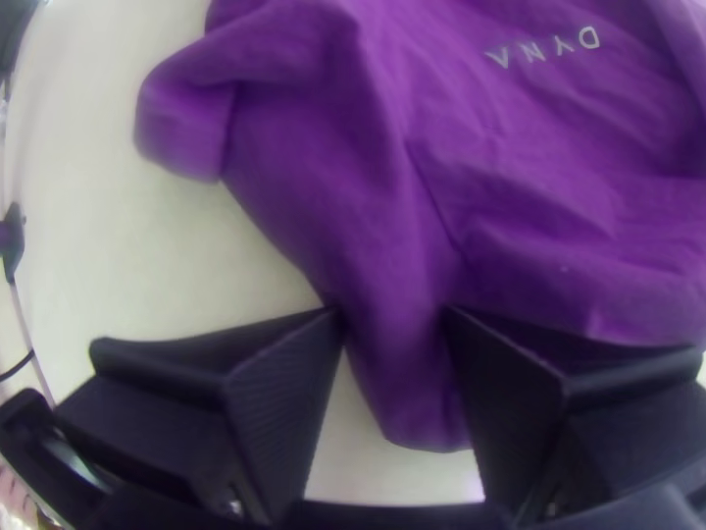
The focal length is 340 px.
How far is the point at x=164, y=98 from where the picture was taken? Estimated at 8.4 cm.
What's the additional depth of the point at x=356, y=497 compared with the point at x=237, y=98? Close to 2.3 cm.
Estimate depth: the point at x=199, y=233. Approximately 13.1 cm.
which is deeper the point at x=154, y=197 or the point at x=618, y=97 Probably the point at x=154, y=197.
If I'm looking through this camera, how far away is the point at x=247, y=316? The depth is 12.8 cm.
What is the direct line distance between the point at x=237, y=98 and the point at x=199, y=233? Somewhere around 5.7 cm.
